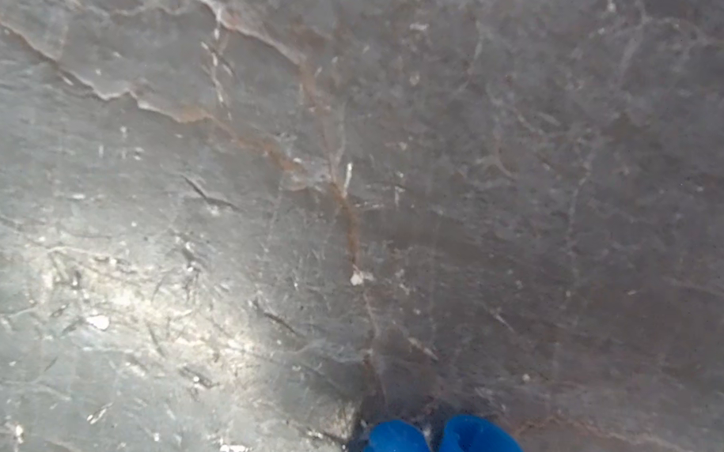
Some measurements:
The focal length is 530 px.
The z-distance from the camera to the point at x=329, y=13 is 100 millimetres.
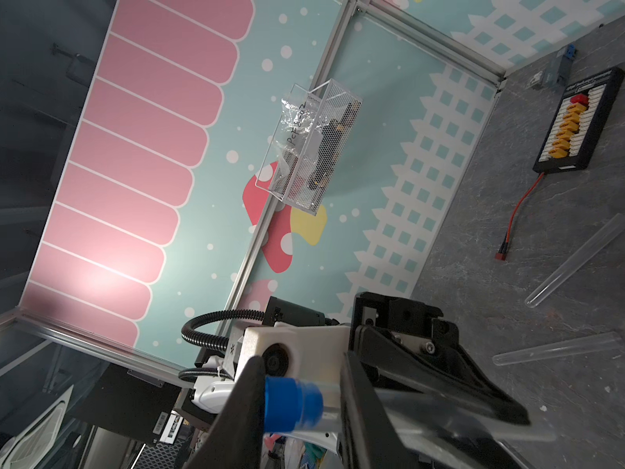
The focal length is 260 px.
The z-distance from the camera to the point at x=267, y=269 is 719 millimetres.
